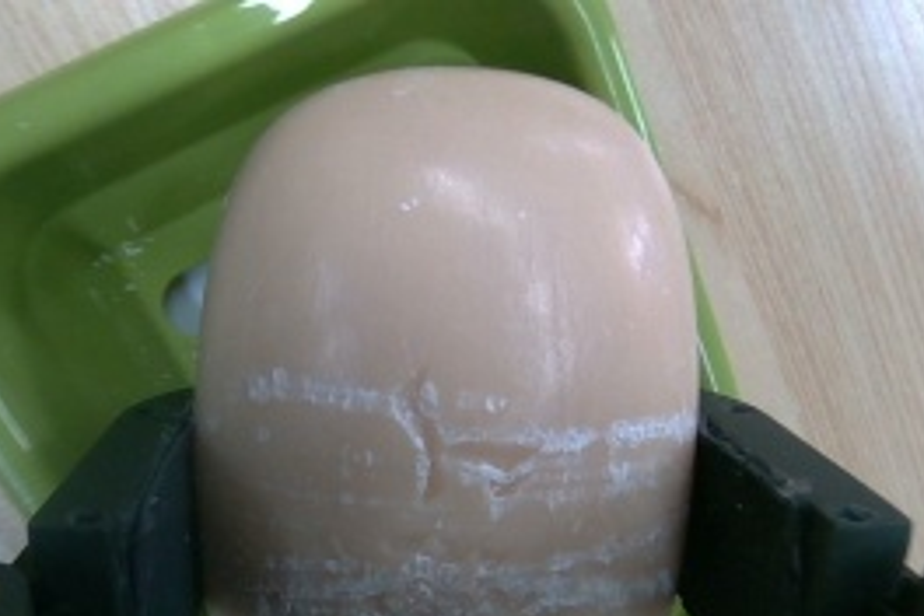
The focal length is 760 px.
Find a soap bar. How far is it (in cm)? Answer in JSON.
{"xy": [446, 435], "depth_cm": 7.1}
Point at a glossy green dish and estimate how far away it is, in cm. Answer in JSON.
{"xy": [1, 225], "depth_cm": 9.2}
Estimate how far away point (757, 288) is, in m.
0.146
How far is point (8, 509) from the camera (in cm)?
12.4
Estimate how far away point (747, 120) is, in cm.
13.8
